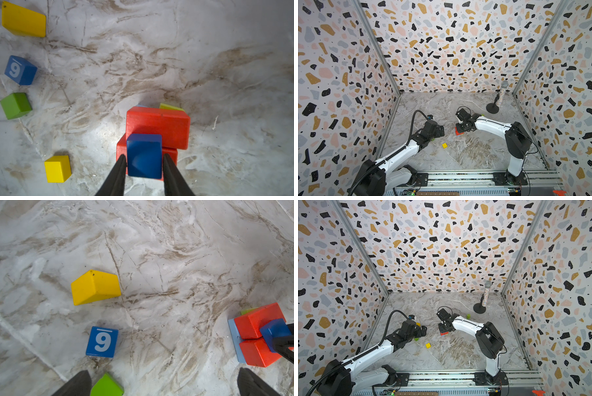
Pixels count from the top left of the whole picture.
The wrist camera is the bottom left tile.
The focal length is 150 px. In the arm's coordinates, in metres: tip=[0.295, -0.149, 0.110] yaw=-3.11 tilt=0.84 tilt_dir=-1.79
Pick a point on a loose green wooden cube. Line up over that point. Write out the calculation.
Loose green wooden cube: at (105, 393)
Spot straight below the gripper: (142, 366)
Offset right in the image ≈ -0.041 m
Offset up in the image ≈ -0.023 m
Image right, in the arm's axes = (cos(yaw), sin(yaw)) = (cos(-3.11), sin(-3.11)) = (-1.000, -0.032)
Image up, in the arm's axes = (-sin(yaw), cos(yaw)) = (0.032, -1.000)
Move = offset right × image right + offset up × image up = -0.041 × (-1.000, -0.032) + (-0.023) × (0.032, -1.000) = (0.040, 0.024) m
New position = tip + move = (0.295, -0.149) + (0.040, 0.024) = (0.335, -0.125) m
Length of the move = √(0.040² + 0.024²) = 0.047 m
Lined up already (within 0.02 m)? 0.047 ≥ 0.02, so no
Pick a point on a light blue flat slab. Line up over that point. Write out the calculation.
Light blue flat slab: at (234, 338)
Spot straight below the gripper: (142, 366)
Offset right in the image ≈ 0.138 m
Offset up in the image ≈ 0.032 m
Image right, in the arm's axes = (cos(yaw), sin(yaw)) = (cos(-3.11), sin(-3.11)) = (-1.000, -0.032)
Image up, in the arm's axes = (-sin(yaw), cos(yaw)) = (0.032, -1.000)
Move = offset right × image right + offset up × image up = 0.138 × (-1.000, -0.032) + 0.032 × (0.032, -1.000) = (-0.137, -0.036) m
New position = tip + move = (0.295, -0.149) + (-0.137, -0.036) = (0.158, -0.185) m
Length of the move = √((-0.137)² + (-0.036)²) = 0.142 m
Lined up already (within 0.02 m)? 0.142 ≥ 0.02, so no
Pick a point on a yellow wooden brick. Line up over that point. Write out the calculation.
Yellow wooden brick: at (94, 287)
Spot straight below the gripper: (142, 366)
Offset right in the image ≈ -0.062 m
Offset up in the image ≈ 0.082 m
Image right, in the arm's axes = (cos(yaw), sin(yaw)) = (cos(-3.11), sin(-3.11)) = (-1.000, -0.032)
Image up, in the arm's axes = (-sin(yaw), cos(yaw)) = (0.032, -1.000)
Move = offset right × image right + offset up × image up = -0.062 × (-1.000, -0.032) + 0.082 × (0.032, -1.000) = (0.065, -0.080) m
New position = tip + move = (0.295, -0.149) + (0.065, -0.080) = (0.360, -0.229) m
Length of the move = √(0.065² + (-0.080)²) = 0.103 m
Lined up already (within 0.02 m)? 0.103 ≥ 0.02, so no
